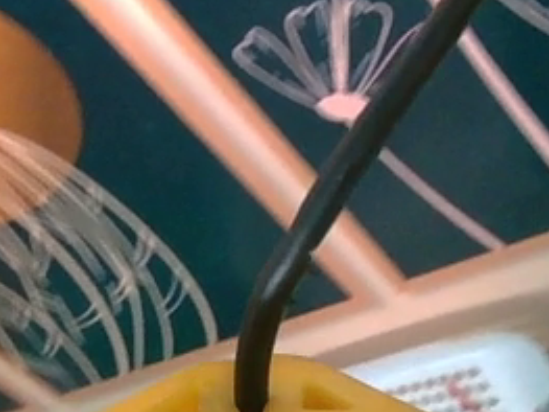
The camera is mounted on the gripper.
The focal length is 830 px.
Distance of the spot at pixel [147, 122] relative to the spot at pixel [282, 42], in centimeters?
Straight line: 10.7 centimeters.

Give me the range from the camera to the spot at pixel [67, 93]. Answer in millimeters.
Roughly 502 millimeters.

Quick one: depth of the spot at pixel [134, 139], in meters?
Approximately 0.527 meters.

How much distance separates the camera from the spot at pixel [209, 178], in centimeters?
Somewhere near 55.0 centimeters.

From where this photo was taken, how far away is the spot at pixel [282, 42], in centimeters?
Estimated at 46.6 centimeters.

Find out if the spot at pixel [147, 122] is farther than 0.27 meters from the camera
Yes

